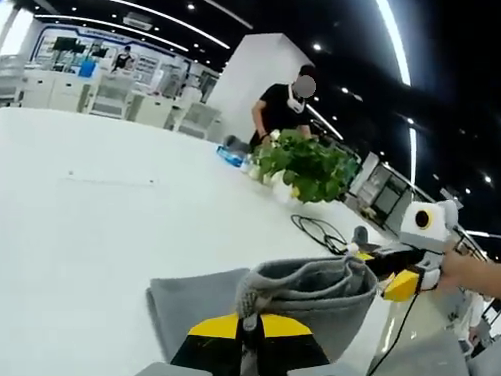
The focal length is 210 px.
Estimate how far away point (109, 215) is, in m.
0.29
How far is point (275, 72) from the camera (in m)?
2.74
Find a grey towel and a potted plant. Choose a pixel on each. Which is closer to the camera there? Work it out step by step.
Grey towel: pixel (327, 294), depth ≈ 13.6 cm
Potted plant: pixel (316, 170), depth ≈ 72.0 cm
Depths: 13.6 < 72.0
Closer to the camera: grey towel
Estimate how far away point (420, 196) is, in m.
4.83
